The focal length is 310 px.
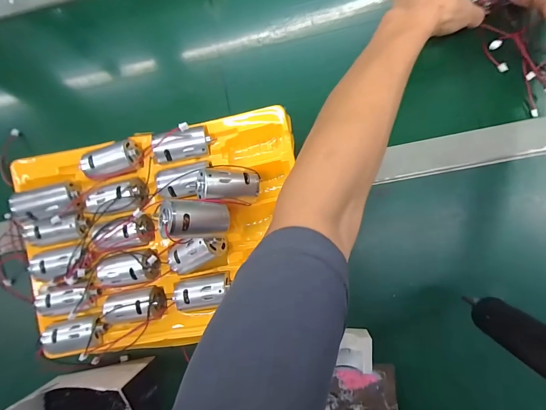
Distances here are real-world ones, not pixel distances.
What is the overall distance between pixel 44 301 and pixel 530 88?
60.3 cm

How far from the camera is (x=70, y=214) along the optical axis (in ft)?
1.126

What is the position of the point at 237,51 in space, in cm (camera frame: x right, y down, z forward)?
(-4.7, -20.3, 40.6)

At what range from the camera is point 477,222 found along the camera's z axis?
0.397 m

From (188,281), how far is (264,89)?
0.948 ft

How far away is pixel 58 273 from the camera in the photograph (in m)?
0.336

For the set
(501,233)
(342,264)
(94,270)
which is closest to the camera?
(342,264)

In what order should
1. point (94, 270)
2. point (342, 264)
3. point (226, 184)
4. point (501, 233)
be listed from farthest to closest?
1. point (501, 233)
2. point (94, 270)
3. point (226, 184)
4. point (342, 264)

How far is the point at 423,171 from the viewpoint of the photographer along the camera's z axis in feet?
1.248

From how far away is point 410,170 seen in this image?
378 mm

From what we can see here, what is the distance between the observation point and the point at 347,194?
0.206 metres

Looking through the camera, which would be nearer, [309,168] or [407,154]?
[309,168]

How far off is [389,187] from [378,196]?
19mm

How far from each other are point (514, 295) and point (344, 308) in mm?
286

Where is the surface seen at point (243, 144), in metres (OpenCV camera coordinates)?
(-0.034, -0.071, 0.356)

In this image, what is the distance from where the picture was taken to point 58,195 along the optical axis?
1.106ft

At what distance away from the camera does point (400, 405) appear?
0.366 meters

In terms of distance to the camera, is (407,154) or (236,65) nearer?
(407,154)

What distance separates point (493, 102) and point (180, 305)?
43.5 centimetres

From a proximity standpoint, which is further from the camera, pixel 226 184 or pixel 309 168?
pixel 226 184

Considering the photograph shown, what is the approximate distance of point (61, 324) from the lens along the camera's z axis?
13.06 inches

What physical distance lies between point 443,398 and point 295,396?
31.4 centimetres

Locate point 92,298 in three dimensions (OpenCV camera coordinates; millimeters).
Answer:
(-200, 103, 339)
